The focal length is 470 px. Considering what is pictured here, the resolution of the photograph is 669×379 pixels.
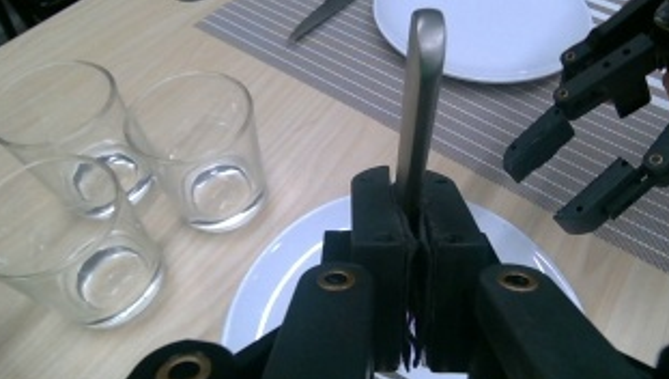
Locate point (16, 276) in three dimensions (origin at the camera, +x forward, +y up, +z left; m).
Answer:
(0.219, -0.040, 0.144)

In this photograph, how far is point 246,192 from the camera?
0.31m

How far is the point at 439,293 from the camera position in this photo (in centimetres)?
7.9

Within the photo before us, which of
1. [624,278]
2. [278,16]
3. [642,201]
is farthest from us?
[278,16]

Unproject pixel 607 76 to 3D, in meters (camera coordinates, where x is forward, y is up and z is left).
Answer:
(0.218, 0.055, -0.133)

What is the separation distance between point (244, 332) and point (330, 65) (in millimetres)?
250

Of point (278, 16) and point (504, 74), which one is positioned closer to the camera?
point (504, 74)

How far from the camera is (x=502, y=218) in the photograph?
0.959ft

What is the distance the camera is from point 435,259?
0.08m

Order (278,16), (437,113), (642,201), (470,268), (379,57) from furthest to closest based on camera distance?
1. (278,16)
2. (379,57)
3. (437,113)
4. (642,201)
5. (470,268)

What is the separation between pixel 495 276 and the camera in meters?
0.07

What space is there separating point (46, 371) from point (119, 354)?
0.04 meters

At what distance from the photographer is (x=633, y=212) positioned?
12.57 inches

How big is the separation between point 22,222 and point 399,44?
0.31m

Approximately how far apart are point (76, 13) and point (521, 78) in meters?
0.44

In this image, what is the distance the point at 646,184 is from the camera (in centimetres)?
19.9

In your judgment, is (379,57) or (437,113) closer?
(437,113)

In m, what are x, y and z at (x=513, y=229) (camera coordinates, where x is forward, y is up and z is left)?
(0.288, -0.025, -0.113)

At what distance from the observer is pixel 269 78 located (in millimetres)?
413

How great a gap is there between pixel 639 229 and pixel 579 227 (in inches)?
5.58

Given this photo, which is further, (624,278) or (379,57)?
(379,57)

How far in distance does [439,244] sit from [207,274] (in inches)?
10.05

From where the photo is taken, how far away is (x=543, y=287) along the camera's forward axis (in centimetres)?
6.9
